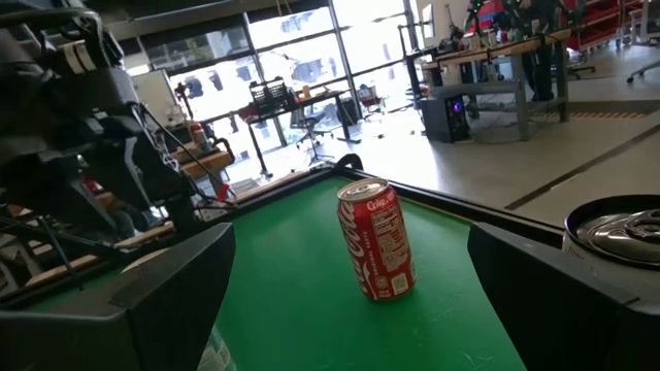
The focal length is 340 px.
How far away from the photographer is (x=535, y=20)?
291.0 centimetres

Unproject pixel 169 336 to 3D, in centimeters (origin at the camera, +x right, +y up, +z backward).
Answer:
(-3.1, -2.9, -6.4)

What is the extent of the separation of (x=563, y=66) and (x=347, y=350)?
3630 mm

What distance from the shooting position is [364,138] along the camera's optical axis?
4.268 m

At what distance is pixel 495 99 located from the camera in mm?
3503

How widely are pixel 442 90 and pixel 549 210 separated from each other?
76.80 inches

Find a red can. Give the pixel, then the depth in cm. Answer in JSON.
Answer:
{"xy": [377, 253], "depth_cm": 32.1}

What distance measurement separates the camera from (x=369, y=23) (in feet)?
15.059

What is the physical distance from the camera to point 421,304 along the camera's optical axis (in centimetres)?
32.6

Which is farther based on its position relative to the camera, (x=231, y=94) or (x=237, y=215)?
(x=231, y=94)

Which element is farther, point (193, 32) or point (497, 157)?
point (193, 32)

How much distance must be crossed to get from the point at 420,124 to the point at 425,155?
3.500 ft

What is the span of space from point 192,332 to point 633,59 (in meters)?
5.493

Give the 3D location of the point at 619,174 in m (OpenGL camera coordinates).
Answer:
(1.704, 0.070, -1.954)

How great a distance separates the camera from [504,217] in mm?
407

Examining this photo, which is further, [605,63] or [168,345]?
[605,63]

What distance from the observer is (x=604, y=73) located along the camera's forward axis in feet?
12.681

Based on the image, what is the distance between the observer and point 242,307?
401mm
